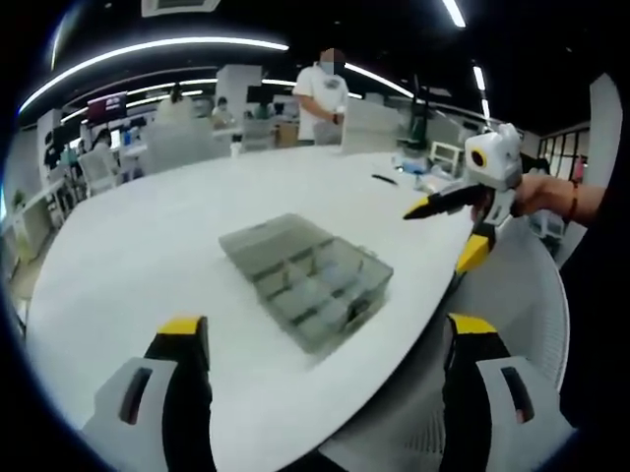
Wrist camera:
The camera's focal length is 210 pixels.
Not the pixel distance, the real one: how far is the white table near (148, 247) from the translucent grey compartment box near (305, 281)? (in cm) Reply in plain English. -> That's roughly 36.2 centimeters.
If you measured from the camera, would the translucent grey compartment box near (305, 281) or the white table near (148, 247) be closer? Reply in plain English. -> Pretty sure it's the translucent grey compartment box.
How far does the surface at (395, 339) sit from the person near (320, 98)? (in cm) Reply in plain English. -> 163.8 centimeters or so.
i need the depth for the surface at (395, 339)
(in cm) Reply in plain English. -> Somewhere near 23.3 centimeters.
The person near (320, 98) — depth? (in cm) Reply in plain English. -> Around 139.6 centimeters.
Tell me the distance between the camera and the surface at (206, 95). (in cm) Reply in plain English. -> Somewhere near 375.7 centimeters.
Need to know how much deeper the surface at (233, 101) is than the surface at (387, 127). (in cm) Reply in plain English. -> Roughly 274.2 centimeters farther from the camera.
